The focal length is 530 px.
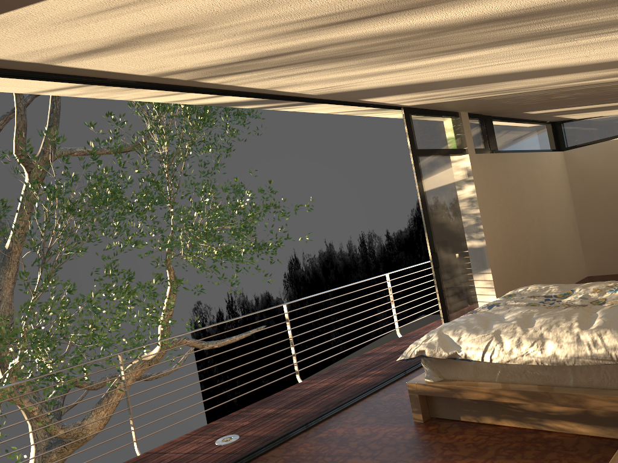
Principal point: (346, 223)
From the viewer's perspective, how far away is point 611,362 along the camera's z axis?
278cm

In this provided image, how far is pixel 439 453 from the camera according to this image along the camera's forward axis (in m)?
3.05

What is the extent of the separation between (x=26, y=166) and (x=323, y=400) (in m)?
8.83

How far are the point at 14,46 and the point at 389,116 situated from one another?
175 inches

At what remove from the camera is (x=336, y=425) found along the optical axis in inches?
150

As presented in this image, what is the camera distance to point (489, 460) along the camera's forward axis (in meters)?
2.86

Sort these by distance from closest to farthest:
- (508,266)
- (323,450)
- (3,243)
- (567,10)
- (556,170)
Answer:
(567,10) < (323,450) < (508,266) < (556,170) < (3,243)

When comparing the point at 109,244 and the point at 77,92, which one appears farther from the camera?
the point at 109,244

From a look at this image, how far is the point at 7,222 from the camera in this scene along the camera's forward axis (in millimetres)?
11323

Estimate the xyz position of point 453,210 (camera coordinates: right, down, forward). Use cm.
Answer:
(115, -14, 574)

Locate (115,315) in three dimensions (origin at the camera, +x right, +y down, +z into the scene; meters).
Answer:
(-2.85, 1.14, 6.58)

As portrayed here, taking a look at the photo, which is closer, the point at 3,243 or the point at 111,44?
the point at 111,44

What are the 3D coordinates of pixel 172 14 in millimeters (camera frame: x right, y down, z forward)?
(-674, -811, 2069)

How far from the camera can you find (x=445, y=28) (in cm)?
253

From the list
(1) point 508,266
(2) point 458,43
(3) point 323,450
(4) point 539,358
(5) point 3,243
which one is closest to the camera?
(2) point 458,43

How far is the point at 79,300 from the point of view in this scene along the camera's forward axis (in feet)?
20.3

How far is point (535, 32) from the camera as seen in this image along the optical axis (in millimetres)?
2721

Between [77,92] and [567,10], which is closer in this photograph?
[567,10]

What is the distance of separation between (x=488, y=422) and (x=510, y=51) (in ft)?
7.42

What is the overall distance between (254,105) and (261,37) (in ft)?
7.51

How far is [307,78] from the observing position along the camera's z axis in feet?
11.6

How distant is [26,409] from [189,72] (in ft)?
27.1

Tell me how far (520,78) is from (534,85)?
20.5 inches
